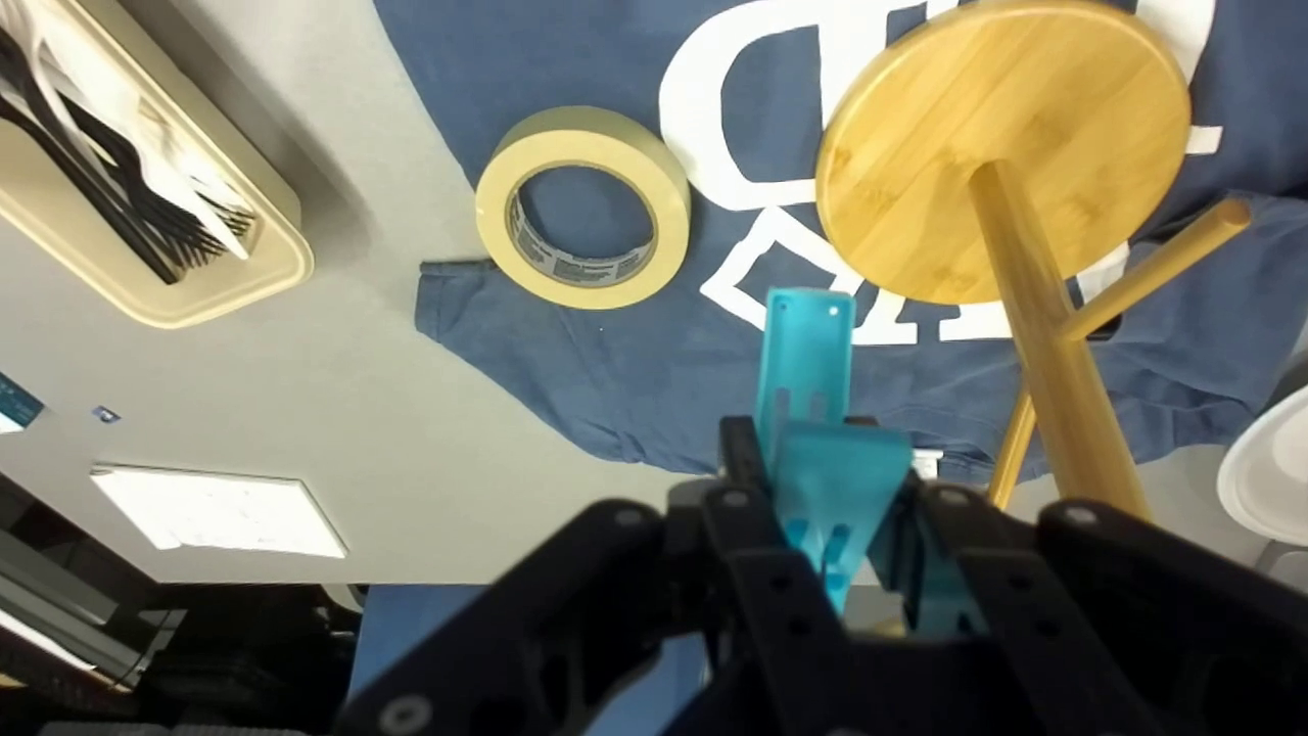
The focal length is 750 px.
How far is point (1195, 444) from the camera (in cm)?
46.6
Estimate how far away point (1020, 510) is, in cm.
59.3
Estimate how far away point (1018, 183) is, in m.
0.338
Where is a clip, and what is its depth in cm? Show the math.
Position in the image: (806, 358)
Edges: (797, 289), (862, 558)
Size in pixels = sqrt((862 - 797)^2 + (558 - 289)^2) = 277 px
Actual size: about 5.9 cm
Depth = focal length * actual size / size in pixels = 750 * 5.9 / 277 = 16.0 cm
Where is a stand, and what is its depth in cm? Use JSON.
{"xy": [1000, 153], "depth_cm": 34.6}
